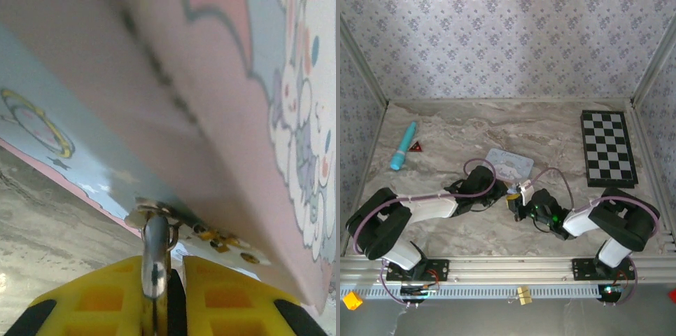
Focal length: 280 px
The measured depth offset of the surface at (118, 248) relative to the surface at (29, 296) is 33 millimetres.
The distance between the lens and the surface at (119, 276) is 74 millimetres.
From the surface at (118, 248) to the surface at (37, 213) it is 51 millimetres.
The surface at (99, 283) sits 71 millimetres from the camera.
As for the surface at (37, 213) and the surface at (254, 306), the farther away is the surface at (37, 213).
